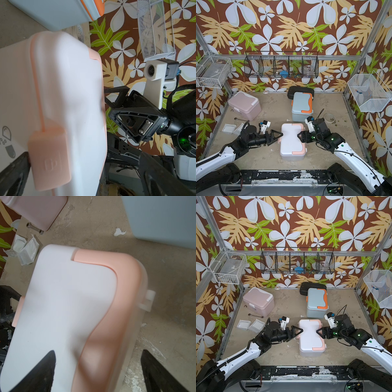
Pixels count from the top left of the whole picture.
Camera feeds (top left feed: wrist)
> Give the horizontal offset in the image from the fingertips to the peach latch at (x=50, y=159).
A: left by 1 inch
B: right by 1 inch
A
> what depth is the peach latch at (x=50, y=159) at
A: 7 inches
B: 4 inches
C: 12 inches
B
